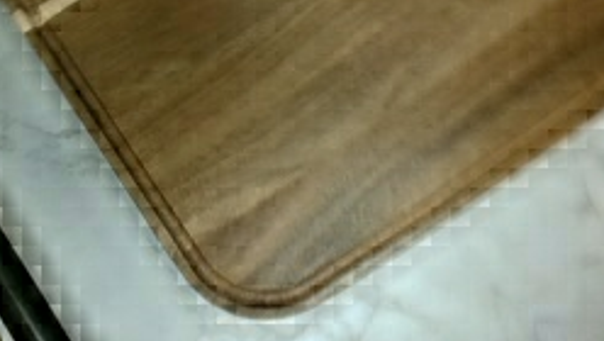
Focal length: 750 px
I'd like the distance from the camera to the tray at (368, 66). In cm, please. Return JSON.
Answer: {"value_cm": 43.1}
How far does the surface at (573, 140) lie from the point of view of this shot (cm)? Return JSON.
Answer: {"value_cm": 44.4}
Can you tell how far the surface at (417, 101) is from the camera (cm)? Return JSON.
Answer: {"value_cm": 43.0}
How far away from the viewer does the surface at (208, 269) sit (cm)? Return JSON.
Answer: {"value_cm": 42.1}
